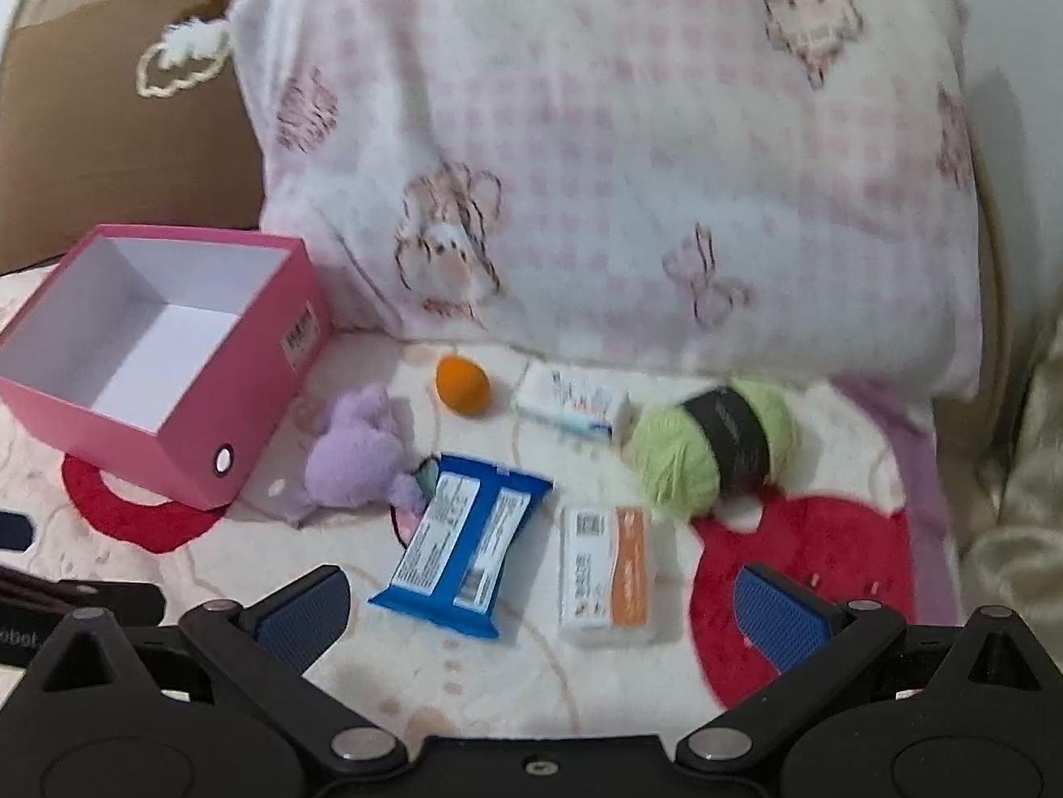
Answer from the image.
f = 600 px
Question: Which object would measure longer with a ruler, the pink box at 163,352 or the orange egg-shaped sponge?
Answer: The pink box

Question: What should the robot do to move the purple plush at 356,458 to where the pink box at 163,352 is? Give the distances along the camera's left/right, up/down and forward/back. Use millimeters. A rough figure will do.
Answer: Left 252 mm, then up 97 mm, then forward 106 mm

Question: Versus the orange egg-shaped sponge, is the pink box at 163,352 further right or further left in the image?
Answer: Left

